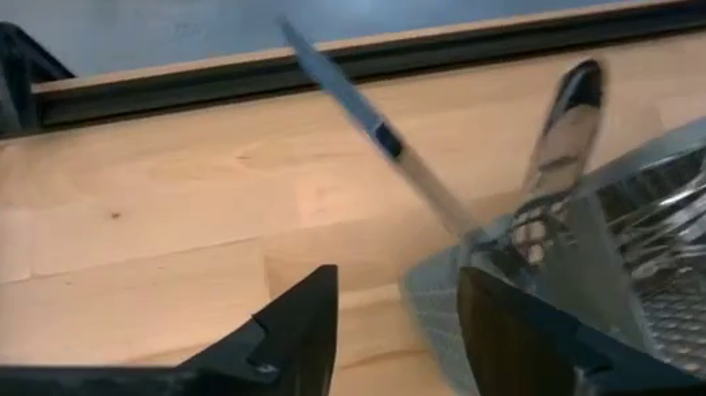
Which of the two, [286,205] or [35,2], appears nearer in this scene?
[286,205]

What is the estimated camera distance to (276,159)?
12.22 inches

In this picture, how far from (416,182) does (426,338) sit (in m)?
0.11

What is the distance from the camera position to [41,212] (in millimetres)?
287

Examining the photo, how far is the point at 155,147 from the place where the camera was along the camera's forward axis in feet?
1.00

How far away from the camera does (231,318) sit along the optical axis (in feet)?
0.92

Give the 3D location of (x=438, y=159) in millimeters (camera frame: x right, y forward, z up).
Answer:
(62, 319, 28)

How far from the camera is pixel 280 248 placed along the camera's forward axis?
0.29 meters

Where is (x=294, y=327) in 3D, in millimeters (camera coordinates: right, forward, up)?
(-10, 71, -22)

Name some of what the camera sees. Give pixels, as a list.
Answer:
- knife (375, 132)

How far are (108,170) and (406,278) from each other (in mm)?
218

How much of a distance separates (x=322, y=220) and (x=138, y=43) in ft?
3.29

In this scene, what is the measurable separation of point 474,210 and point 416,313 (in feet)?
0.28

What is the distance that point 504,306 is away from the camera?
79mm

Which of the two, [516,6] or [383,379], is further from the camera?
[516,6]

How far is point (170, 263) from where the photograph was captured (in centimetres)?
28.7

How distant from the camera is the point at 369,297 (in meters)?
0.29
